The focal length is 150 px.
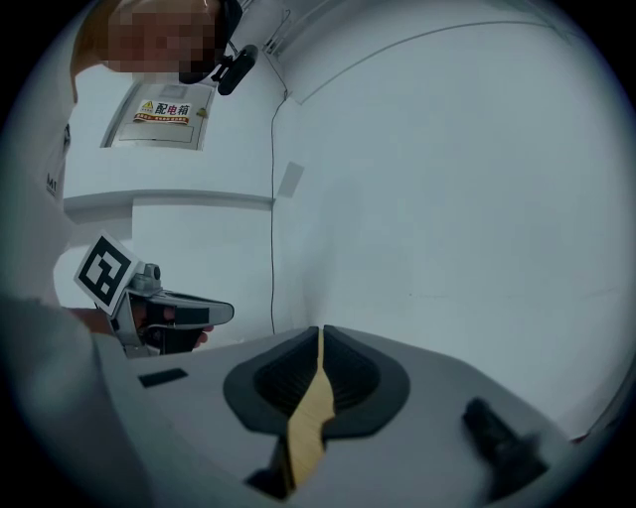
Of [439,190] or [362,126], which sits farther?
[362,126]

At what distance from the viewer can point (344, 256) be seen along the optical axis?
0.669 metres

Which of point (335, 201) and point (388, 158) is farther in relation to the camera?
point (335, 201)

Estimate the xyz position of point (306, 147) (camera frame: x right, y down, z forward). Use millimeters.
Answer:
(-79, -611, 765)

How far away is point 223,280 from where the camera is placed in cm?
62.2

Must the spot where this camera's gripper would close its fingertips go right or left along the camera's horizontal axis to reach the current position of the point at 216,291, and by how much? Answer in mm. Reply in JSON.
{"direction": "left", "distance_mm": 465}

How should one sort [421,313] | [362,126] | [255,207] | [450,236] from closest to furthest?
1. [450,236]
2. [421,313]
3. [362,126]
4. [255,207]

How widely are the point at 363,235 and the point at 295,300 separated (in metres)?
0.546

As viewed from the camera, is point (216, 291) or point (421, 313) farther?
point (216, 291)

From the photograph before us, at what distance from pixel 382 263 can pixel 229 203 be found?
747 mm

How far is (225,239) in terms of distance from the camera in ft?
2.100

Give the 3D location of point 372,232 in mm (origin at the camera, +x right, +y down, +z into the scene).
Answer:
(207, -79, 578)

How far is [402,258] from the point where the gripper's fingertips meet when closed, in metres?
0.508

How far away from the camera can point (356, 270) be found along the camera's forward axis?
63.7 centimetres

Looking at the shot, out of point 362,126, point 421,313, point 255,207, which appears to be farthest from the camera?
point 255,207

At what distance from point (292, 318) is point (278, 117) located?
4.272 feet

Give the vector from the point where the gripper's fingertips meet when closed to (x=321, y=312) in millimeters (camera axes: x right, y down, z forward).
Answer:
(14, 270, 676)

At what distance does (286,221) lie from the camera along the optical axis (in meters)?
0.885

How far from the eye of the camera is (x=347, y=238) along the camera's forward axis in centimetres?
65.4

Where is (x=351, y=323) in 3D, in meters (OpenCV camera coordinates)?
(0.148, 0.341, 0.669)

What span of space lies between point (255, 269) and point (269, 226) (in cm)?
25.1

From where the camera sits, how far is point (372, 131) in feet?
1.714

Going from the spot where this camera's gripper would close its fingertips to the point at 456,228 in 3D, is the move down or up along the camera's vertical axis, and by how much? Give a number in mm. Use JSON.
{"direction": "up", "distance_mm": 130}

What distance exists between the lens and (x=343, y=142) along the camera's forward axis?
61.6 centimetres

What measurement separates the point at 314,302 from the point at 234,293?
42.2cm

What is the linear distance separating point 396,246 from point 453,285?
0.243m

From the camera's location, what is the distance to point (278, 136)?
2.498 ft
